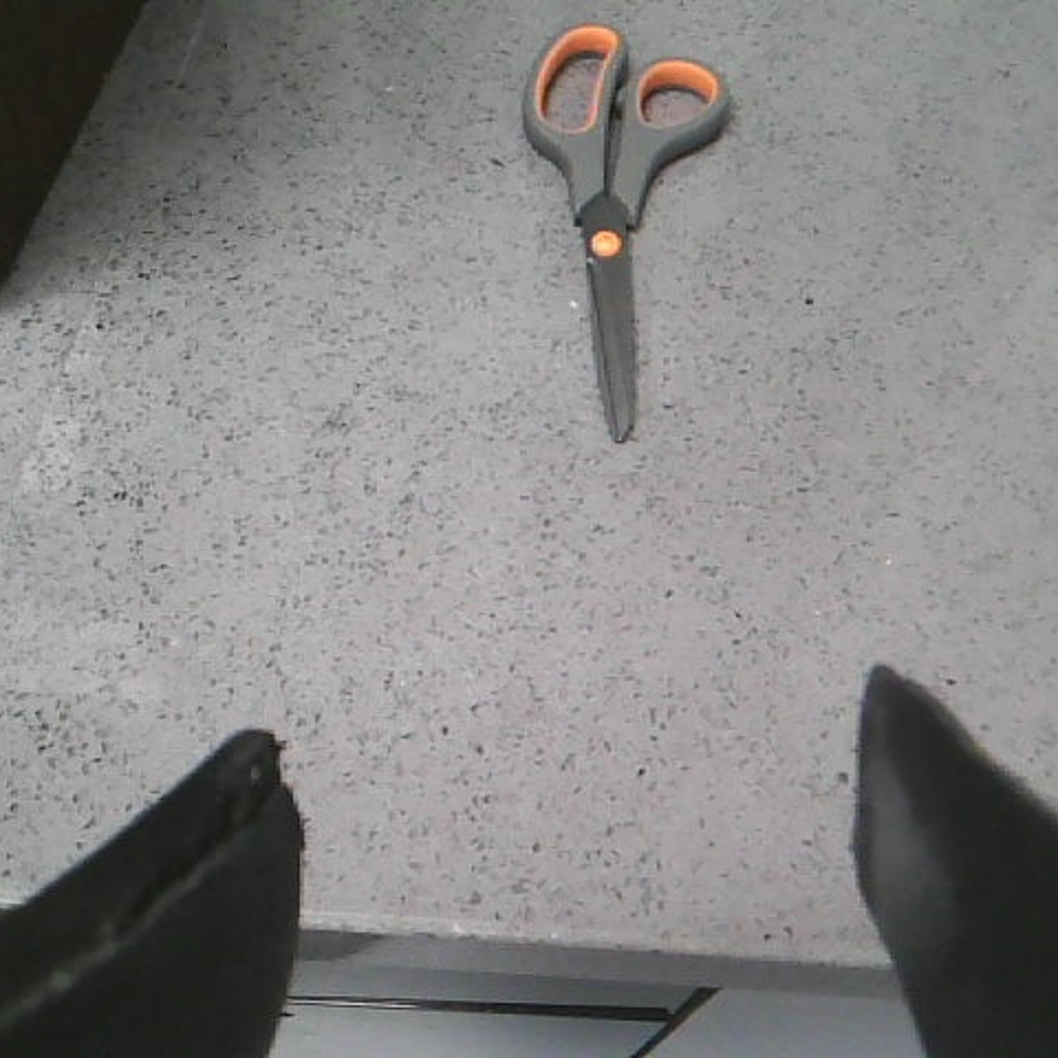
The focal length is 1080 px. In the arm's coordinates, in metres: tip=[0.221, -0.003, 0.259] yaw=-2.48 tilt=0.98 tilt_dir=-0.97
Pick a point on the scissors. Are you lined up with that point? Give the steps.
Scissors: pixel (609, 159)
Spot straight below the gripper: (538, 1053)
Gap right in the image ≈ 0.026 m
Gap up in the image ≈ 0.297 m
Image right, in the arm's axes = (cos(yaw), sin(yaw)) = (cos(-2.48), sin(-2.48)) = (-0.789, -0.614)
Image up, in the arm's axes = (-sin(yaw), cos(yaw)) = (0.614, -0.789)
Move = gap right · image right + gap up · image up = 0.026 · (-0.789, -0.614) + 0.297 · (0.614, -0.789) = (0.162, -0.250) m
Goal = tip + move = (0.221, -0.003) + (0.162, -0.250) = (0.383, -0.253) m
Distance to move = √(0.162² + (-0.250)²) = 0.298 m
Lined up (within 0.02 m)? 0.298 ≥ 0.02, so no
